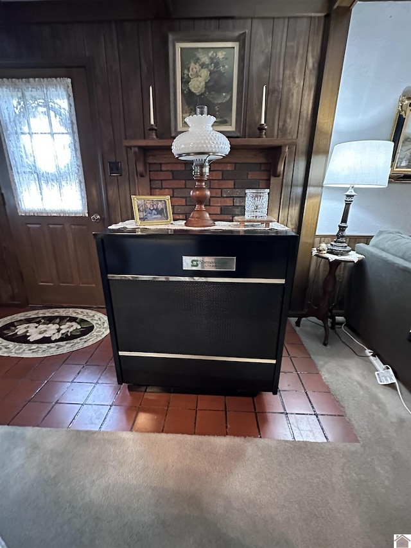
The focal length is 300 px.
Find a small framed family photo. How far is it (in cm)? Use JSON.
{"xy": [152, 210], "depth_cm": 164.7}
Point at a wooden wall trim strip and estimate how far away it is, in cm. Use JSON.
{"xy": [319, 146], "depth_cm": 208.6}
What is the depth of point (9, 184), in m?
2.379
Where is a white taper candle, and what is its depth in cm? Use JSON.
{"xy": [263, 106], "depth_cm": 191.0}
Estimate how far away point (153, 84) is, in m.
2.045
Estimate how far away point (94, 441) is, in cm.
143.0
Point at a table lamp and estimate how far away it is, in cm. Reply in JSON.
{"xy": [201, 158], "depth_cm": 151.0}
